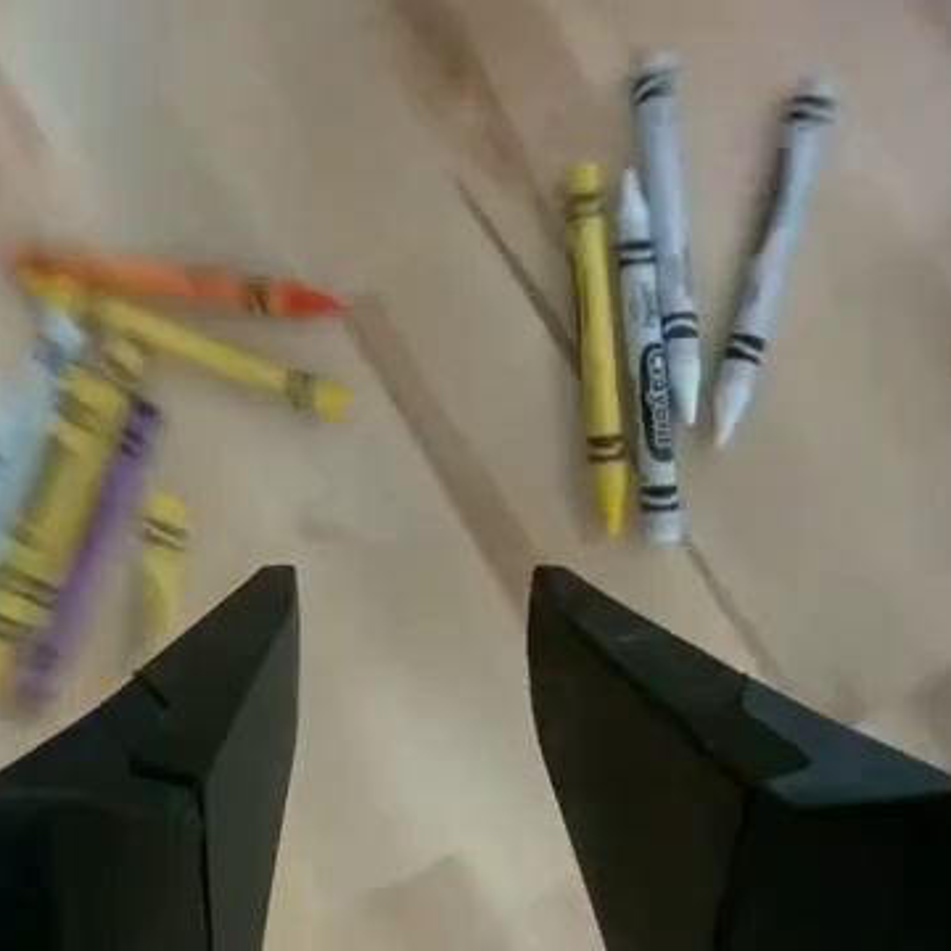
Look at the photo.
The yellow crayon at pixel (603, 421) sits 11.6 centimeters from the gripper's fingertips.
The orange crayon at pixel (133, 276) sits 15.2 centimeters from the gripper's fingertips.
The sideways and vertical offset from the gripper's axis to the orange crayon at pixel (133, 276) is 6.8 centimeters to the left and 2.5 centimeters up.
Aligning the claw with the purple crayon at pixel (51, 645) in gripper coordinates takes 9.0 centimeters to the left and 6.7 centimeters down.
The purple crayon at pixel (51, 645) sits 15.0 centimeters from the gripper's fingertips.
